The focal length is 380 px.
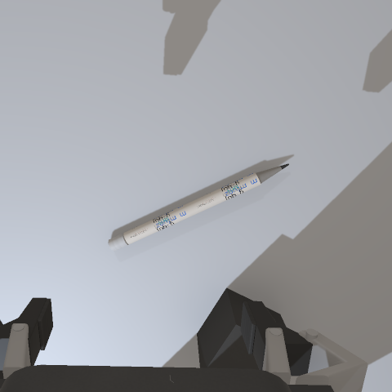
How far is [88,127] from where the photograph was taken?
25.6cm

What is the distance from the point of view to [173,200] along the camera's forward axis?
274 mm

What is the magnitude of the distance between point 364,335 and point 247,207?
5.42 inches

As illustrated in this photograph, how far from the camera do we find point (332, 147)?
27.0cm

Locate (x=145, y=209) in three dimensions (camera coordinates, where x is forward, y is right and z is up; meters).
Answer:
(0.274, -0.037, -0.010)

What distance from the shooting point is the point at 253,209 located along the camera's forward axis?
0.915 ft

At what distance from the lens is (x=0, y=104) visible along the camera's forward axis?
0.811 feet

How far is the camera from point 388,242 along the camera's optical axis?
0.291 m

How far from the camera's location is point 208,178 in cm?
27.1

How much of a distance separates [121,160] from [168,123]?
0.041m

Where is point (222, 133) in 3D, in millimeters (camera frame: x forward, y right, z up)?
(262, 17, 42)

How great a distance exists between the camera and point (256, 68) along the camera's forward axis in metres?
0.252

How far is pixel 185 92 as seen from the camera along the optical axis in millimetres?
253

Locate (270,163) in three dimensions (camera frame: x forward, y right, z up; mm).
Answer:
(270, 49, 22)
